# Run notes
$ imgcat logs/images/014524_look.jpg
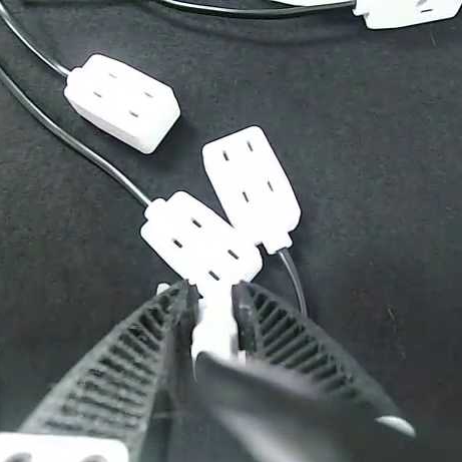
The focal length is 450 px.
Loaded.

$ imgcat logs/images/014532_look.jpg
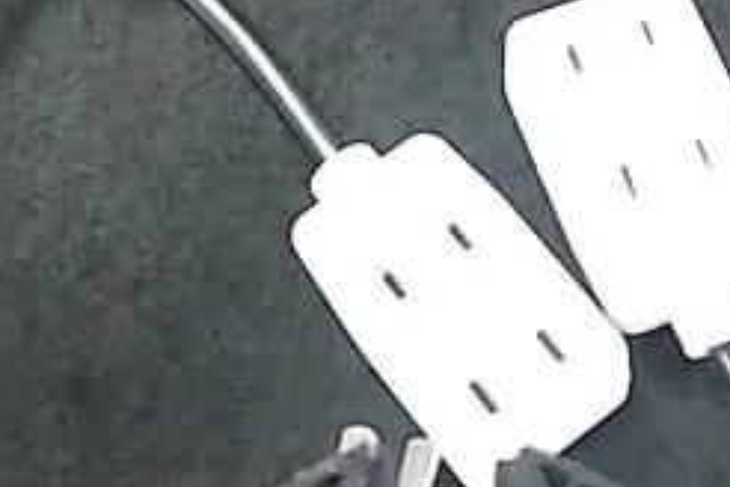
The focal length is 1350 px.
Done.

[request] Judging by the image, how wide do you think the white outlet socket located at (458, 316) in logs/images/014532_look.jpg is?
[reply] 0.030 meters
